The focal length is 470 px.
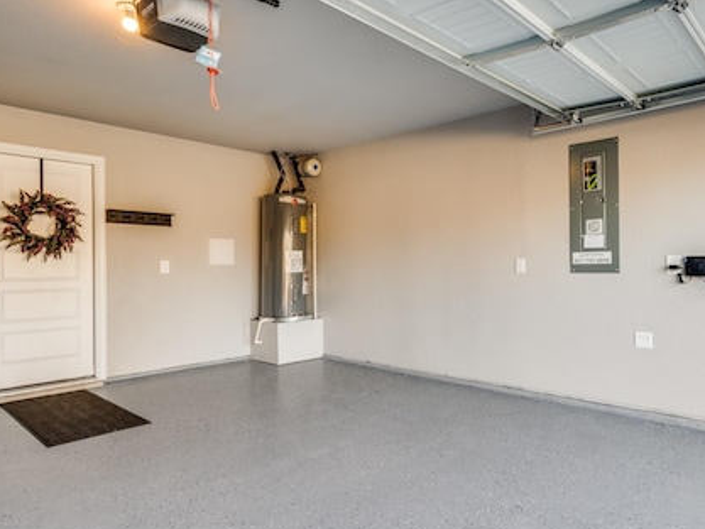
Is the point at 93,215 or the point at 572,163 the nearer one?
the point at 572,163

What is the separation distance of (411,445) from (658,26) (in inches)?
108

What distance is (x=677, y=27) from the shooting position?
2.09 metres

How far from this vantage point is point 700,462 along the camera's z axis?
2459mm

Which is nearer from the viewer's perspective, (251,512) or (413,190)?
(251,512)

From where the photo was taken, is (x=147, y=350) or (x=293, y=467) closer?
(x=293, y=467)

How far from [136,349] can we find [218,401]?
5.07 feet

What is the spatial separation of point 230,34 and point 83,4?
0.72m

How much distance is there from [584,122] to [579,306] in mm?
1462

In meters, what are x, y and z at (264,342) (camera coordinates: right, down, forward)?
(-1.00, 0.93, 5.89)

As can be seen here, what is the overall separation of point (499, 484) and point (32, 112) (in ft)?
16.5

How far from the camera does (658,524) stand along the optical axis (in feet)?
6.25

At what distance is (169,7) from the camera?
2.32m

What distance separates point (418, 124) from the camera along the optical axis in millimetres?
4686

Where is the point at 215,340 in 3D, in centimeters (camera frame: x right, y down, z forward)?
(-154, 89, 586)

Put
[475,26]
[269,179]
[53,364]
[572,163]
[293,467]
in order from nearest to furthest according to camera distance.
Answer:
[475,26], [293,467], [572,163], [53,364], [269,179]

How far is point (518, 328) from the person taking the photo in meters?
4.02

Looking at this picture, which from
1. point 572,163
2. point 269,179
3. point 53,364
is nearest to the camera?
point 572,163

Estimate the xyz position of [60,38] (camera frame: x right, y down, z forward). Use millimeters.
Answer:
(-1728, -1372, 3185)

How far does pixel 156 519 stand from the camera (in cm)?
234

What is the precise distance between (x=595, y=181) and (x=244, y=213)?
416 centimetres

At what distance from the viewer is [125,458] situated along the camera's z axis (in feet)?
10.2

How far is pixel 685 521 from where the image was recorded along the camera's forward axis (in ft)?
6.27
